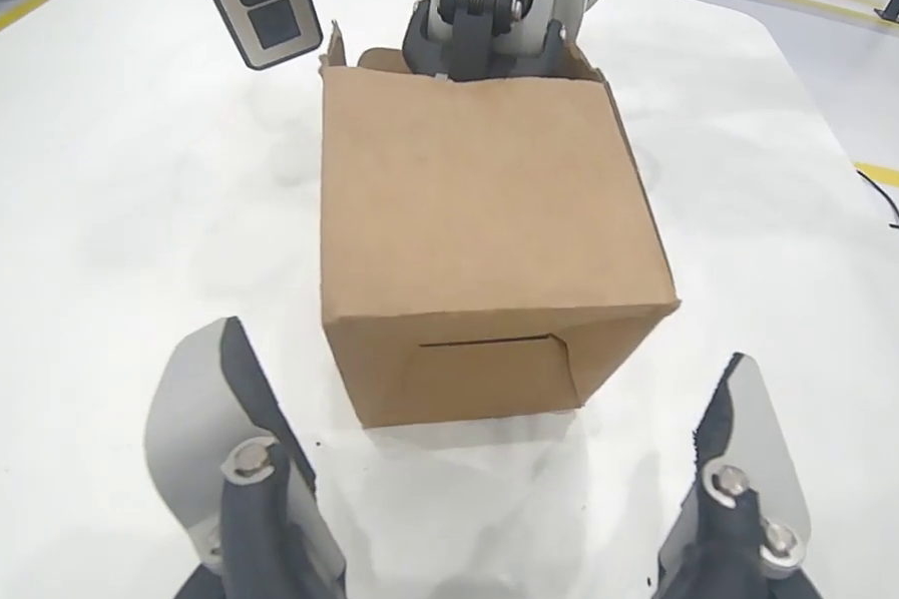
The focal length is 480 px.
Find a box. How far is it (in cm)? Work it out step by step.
Position in the image: (496, 263)
Endpoints: (321, 226), (653, 220)
Apparent size = sqrt((653 - 321)^2 + (226 - 220)^2) = 332 px
Physical size: about 7.6 cm
Distance = focal length * physical size / apparent size = 480 * 7.6 / 332 = 11.0 cm
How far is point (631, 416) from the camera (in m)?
0.183
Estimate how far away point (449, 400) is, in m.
0.149
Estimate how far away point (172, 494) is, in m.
0.077
